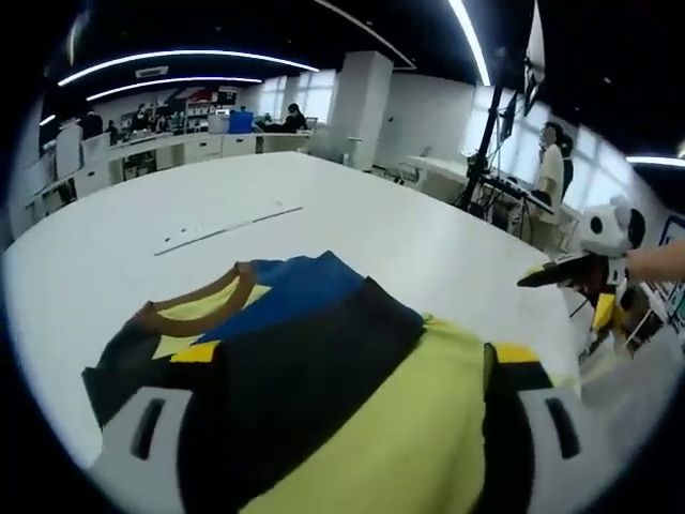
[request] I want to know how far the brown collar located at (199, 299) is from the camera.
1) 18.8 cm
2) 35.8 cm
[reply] 1)
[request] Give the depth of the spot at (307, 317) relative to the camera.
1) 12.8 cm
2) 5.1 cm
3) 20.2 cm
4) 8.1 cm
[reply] 3)
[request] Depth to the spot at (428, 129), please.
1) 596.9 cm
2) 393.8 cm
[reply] 2)
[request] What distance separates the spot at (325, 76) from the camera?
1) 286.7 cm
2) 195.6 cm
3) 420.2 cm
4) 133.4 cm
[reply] 3)
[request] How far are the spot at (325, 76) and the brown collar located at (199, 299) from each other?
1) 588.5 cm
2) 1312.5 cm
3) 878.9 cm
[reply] 1)
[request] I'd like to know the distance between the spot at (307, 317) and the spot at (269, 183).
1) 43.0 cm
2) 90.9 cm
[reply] 1)
